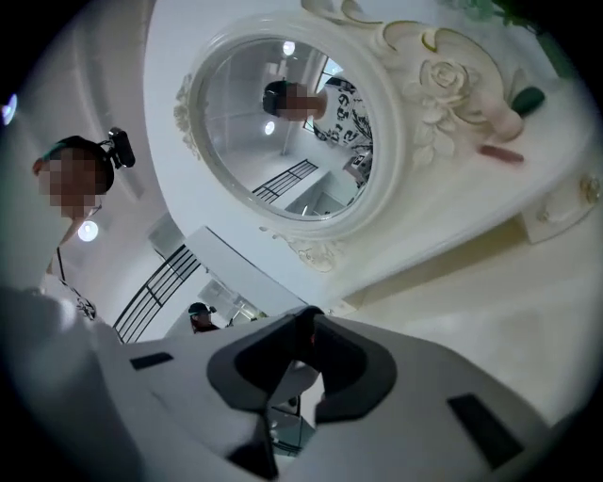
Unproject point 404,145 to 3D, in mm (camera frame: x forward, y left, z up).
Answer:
(157, -148, 140)

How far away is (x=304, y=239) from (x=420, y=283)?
1.086 feet

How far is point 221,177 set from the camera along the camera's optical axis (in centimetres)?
47.9

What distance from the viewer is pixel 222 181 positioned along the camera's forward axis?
48.4 cm

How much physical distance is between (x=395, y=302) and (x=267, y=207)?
0.48 meters

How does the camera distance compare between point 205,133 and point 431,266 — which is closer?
point 431,266

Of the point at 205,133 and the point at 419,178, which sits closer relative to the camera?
the point at 419,178

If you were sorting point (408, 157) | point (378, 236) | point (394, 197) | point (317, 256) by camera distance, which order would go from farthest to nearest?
point (317, 256) → point (378, 236) → point (394, 197) → point (408, 157)

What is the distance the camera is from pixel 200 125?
34.9 centimetres

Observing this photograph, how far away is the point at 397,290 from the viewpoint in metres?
0.26

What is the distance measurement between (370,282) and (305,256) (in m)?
0.30

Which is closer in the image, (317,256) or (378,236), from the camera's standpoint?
(378,236)

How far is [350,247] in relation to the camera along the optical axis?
1.210 feet

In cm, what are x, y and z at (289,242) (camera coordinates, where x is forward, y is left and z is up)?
(51.5, 4.6, -0.2)

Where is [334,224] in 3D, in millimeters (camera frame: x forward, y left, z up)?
(335, -76, 42)

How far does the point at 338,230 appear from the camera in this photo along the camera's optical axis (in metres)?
0.34

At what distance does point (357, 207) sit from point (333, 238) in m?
0.13

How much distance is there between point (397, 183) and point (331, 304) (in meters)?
0.36

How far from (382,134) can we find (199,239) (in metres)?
1.40

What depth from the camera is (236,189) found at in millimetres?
499

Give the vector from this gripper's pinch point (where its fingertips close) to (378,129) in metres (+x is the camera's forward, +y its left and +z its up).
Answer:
(0.054, -0.117, 0.217)

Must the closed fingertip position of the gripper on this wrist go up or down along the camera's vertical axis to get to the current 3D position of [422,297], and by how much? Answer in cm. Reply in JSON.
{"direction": "down", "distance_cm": 4.1}

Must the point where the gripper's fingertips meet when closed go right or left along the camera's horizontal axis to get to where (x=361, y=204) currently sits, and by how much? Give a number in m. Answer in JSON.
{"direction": "right", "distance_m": 0.118}

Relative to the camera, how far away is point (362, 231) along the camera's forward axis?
0.31 metres

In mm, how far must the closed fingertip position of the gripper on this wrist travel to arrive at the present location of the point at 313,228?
311

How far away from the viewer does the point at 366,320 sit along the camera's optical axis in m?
0.31

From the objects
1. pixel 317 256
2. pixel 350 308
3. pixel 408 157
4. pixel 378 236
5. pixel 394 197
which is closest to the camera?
pixel 408 157
